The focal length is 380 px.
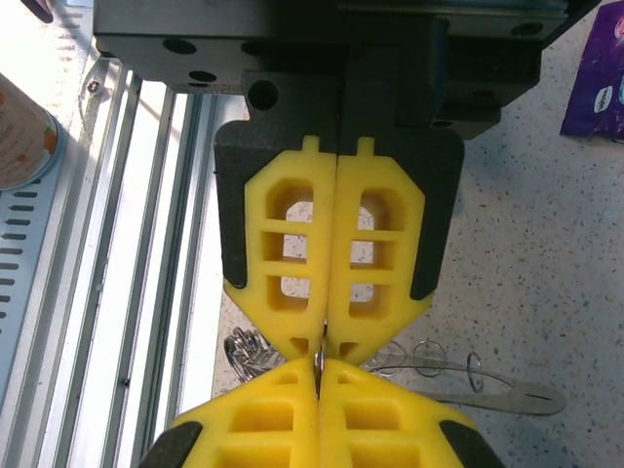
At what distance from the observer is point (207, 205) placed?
28.7 centimetres

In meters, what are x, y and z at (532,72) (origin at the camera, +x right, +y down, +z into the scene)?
(0.055, -0.041, 0.095)

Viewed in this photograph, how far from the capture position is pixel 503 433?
24.3 cm

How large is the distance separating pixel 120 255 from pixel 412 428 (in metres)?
0.26

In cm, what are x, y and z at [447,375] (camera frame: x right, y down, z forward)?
(8.9, 9.1, 25.2)

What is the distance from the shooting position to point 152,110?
0.30 meters

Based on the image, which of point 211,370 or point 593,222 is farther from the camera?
point 593,222

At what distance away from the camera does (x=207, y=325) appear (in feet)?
0.86

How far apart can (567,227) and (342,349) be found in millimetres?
258

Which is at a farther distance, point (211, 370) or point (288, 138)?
point (211, 370)

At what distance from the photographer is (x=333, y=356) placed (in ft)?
0.32

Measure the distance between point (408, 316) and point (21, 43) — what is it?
0.40 m

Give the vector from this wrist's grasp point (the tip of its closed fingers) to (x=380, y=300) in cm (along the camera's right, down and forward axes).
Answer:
(1.6, -1.9, 0.4)

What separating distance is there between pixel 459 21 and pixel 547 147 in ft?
0.88

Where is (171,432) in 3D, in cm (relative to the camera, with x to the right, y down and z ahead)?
(-2.3, 3.1, 6.1)

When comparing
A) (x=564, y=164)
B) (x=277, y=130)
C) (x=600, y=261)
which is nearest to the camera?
(x=277, y=130)

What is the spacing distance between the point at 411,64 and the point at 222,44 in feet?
0.13

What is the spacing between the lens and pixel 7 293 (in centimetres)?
26.3

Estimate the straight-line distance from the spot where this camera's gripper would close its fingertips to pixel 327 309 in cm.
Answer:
1.7

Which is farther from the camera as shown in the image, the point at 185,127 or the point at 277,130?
the point at 185,127

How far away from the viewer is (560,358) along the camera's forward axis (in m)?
0.26

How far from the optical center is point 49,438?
240mm

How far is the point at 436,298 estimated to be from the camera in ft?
0.87

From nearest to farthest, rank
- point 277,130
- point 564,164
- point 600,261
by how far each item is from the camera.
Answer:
point 277,130
point 600,261
point 564,164

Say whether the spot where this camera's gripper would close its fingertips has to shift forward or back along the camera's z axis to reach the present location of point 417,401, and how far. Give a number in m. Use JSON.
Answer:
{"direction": "back", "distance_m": 0.024}

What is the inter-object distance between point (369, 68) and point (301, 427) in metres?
0.07

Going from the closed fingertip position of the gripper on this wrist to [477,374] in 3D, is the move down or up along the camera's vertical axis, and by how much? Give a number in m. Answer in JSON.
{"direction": "down", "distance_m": 0.056}
